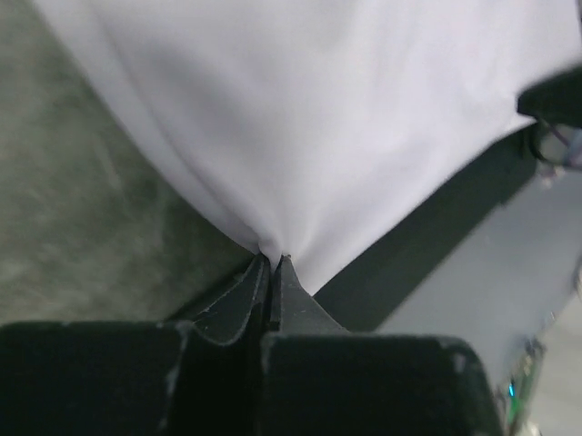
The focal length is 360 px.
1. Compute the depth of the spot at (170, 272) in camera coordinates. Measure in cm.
14.5 cm
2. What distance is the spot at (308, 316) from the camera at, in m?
0.083 m
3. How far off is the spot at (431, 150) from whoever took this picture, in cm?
19.6 cm
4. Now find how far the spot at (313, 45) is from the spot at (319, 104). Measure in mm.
23 mm
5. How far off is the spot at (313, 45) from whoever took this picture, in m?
0.142 m
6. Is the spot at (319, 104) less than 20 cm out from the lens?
Yes
